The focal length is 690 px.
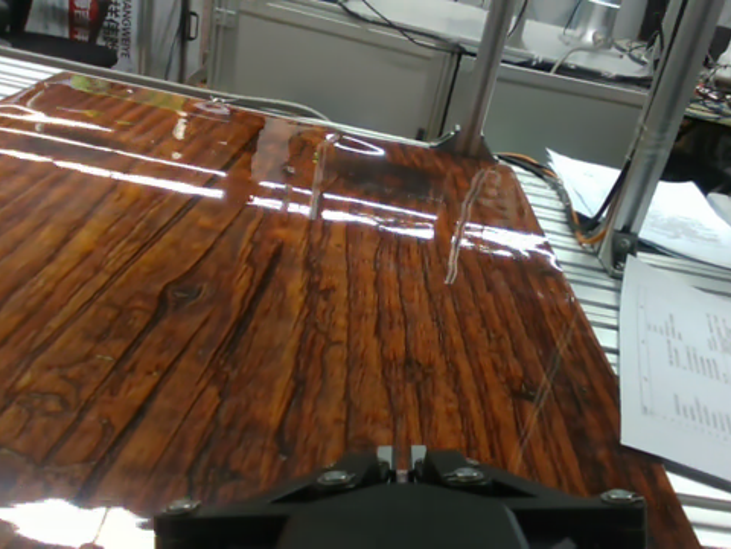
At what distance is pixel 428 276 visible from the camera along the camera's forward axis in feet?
1.95

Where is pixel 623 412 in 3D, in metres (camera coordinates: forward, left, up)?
(0.462, -0.177, -0.094)

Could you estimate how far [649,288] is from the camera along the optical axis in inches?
25.81

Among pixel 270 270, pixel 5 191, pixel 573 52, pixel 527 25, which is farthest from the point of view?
pixel 527 25

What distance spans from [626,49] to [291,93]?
1.50 metres

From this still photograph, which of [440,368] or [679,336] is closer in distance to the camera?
[440,368]

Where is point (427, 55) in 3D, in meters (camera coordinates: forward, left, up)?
(2.280, -0.206, 0.728)

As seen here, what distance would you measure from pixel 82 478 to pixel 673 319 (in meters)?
0.49

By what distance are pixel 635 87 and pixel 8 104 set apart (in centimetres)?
199.6

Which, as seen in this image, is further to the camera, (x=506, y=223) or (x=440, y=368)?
(x=506, y=223)

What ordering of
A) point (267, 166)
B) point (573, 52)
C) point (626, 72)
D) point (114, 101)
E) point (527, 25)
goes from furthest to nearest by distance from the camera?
point (527, 25)
point (573, 52)
point (626, 72)
point (114, 101)
point (267, 166)

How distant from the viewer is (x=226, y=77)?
244.9 centimetres

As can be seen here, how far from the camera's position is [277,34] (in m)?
2.35

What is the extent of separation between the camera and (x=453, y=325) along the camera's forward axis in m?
0.53

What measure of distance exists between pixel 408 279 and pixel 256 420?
22.6 cm

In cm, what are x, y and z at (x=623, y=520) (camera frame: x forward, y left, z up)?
(11.8, -4.5, -4.3)

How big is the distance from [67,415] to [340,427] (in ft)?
0.47

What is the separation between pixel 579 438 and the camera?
0.43 metres

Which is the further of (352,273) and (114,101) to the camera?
(114,101)

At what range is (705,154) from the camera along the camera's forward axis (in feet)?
8.91

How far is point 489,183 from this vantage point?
2.822ft

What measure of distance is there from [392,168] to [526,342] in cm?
37.7

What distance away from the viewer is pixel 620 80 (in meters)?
2.25
